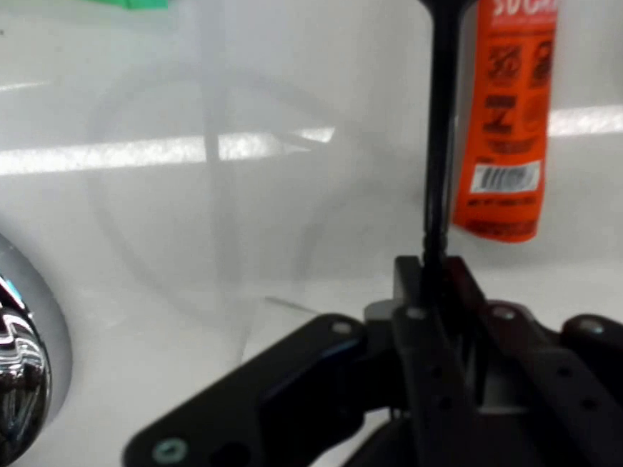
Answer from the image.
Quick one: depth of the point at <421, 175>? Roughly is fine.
18 centimetres.
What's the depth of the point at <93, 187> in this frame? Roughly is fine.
19 centimetres.
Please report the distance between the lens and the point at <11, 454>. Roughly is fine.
22 centimetres.
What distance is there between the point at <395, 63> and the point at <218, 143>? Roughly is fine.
7 centimetres.
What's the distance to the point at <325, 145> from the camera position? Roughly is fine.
18 centimetres.
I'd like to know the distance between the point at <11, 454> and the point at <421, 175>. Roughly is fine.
20 centimetres.
